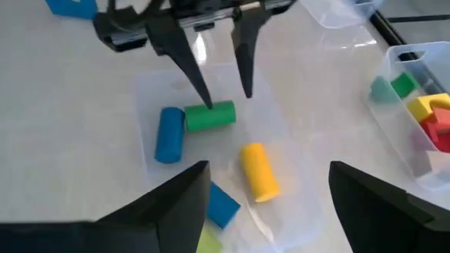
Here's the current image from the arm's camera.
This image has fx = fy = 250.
**Question:** Viewing this photo on a small screen that starts at the top and scrolls down, which of the blue block seen at (222, 204) or the blue cylinder seen at (169, 133) comes into view last?
**Answer:** the blue block

**Question:** A person stands across from the camera looking straight at it. To that person, is the yellow cylinder seen at (258, 170) on the right or left side of the blue cylinder seen at (169, 133)?
**Answer:** left

**Question:** Should someone who says the blue cylinder seen at (169, 133) appears right of the gripper in the wrist camera view be corrected?
**Answer:** yes

